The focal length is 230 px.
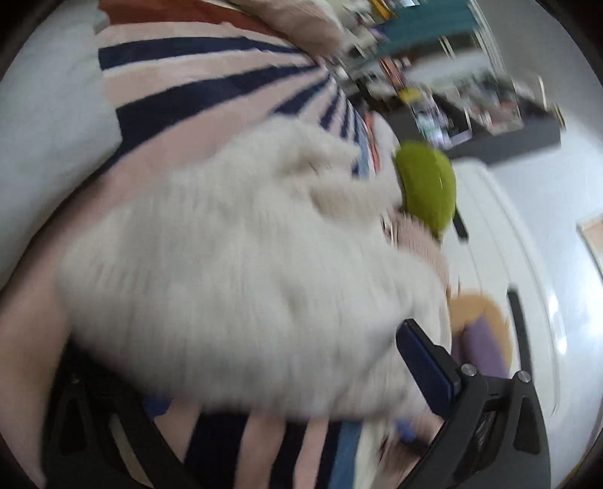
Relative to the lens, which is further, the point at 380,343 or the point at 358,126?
the point at 358,126

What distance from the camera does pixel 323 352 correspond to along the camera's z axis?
99mm

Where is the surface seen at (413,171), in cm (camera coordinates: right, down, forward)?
(39.5, -26.0, 72.1)

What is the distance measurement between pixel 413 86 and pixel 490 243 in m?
2.449

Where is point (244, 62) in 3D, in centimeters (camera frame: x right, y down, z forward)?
(-7.9, -26.1, 24.5)

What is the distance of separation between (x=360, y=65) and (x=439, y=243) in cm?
245.6

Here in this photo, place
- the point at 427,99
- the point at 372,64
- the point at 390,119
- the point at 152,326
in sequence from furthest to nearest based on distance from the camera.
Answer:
the point at 372,64, the point at 427,99, the point at 390,119, the point at 152,326

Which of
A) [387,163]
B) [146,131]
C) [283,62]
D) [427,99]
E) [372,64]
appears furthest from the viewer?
[372,64]

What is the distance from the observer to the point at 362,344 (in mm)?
108

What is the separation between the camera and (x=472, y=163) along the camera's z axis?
1114mm

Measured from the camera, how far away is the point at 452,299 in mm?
630

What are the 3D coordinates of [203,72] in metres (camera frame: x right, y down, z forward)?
(-0.098, -0.175, 0.169)

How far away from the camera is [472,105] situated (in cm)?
131.1

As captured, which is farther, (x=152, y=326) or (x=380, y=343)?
(x=380, y=343)

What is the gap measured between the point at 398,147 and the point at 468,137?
2.976 feet

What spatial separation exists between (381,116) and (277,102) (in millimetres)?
1137

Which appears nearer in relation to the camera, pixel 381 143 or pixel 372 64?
pixel 381 143

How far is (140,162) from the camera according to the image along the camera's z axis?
10.5 centimetres

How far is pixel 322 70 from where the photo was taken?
74.8 centimetres

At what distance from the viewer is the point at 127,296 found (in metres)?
0.068

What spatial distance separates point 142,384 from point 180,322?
0.040 m

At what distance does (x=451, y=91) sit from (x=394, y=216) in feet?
7.373

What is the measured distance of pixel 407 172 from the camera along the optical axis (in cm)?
73.3
